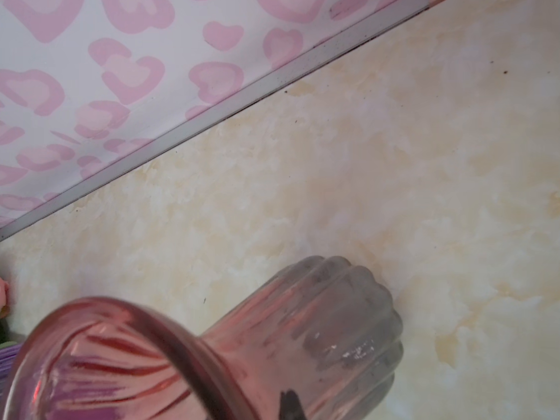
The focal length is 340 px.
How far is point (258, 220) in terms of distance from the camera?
0.32m

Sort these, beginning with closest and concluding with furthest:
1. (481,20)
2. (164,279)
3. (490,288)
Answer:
(490,288) < (481,20) < (164,279)

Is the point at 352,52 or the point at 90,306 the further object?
the point at 352,52

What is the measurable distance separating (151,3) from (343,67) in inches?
6.80

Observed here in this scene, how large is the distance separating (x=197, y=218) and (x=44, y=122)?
199mm

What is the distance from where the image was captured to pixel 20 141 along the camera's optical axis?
0.37 meters

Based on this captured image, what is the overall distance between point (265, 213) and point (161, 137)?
179 mm

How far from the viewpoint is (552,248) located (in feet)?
0.76

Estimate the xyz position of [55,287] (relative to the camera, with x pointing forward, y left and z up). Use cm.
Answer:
(42.9, 30.9, -10.0)

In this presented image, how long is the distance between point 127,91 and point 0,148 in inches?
7.12

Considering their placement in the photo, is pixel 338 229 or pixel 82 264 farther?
pixel 82 264

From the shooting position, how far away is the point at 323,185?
302mm

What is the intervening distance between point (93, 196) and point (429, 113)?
0.40 metres

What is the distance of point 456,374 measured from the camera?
23.7 centimetres

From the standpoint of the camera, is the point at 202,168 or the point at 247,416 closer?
the point at 247,416

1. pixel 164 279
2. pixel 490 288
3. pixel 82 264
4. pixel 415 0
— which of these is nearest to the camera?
pixel 490 288

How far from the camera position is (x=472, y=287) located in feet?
0.80

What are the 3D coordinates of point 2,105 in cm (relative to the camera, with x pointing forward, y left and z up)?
(31.8, 28.1, 9.9)

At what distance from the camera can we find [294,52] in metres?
0.35

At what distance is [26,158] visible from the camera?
399 millimetres

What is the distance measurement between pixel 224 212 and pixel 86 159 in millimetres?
234

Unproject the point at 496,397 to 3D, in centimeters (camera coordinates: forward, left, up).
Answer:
(22.6, -13.9, -11.4)

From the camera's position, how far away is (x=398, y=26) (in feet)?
0.99
